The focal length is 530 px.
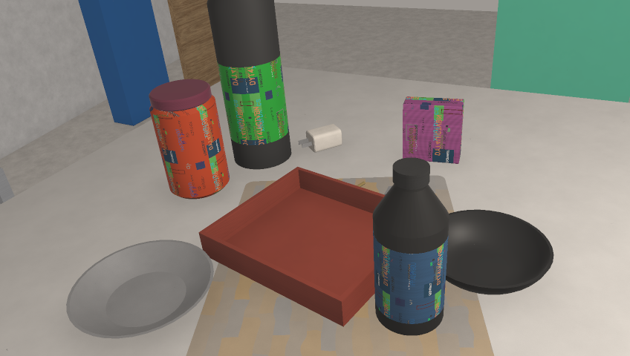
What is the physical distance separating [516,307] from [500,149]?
1.062ft

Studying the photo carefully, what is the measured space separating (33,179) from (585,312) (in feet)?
8.90

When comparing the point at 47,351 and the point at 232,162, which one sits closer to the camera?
the point at 47,351

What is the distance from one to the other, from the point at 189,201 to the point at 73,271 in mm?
170

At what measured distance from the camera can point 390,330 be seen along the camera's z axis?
48.7cm

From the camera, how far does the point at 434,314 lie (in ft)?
1.55

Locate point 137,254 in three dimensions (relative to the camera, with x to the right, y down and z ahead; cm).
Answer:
(-19.8, 8.6, 59.1)

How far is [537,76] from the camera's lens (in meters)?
2.15

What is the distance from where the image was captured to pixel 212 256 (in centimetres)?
59.6

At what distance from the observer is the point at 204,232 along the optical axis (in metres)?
0.59

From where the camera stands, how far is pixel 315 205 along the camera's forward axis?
0.67 m

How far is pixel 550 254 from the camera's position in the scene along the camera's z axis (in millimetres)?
513

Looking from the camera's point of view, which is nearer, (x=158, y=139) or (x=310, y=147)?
(x=158, y=139)

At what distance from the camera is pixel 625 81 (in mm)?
2004

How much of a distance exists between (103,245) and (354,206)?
12.21 inches

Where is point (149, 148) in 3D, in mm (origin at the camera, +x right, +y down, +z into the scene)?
(-270, -48, 864)

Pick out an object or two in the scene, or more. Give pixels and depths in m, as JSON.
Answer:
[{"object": "tray", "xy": [303, 242], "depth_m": 0.609}, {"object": "box", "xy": [432, 128], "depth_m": 0.726}, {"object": "charger", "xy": [322, 138], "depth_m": 0.795}, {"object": "plate", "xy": [140, 288], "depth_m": 0.560}]

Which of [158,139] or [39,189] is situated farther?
[39,189]
